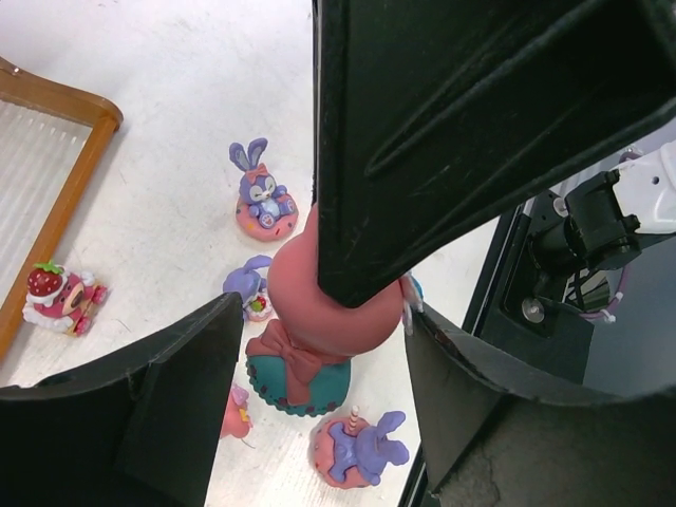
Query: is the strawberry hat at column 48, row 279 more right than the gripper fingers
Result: No.
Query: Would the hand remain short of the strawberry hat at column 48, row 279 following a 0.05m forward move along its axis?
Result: Yes.
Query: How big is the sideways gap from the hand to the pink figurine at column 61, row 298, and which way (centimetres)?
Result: Relative to the jaws, the side-to-side position of the pink figurine at column 61, row 298 is 20.0cm to the left.
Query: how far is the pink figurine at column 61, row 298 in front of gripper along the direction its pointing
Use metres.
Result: The forward distance from the fingertips along the approach axis to the pink figurine at column 61, row 298 is 0.086m.
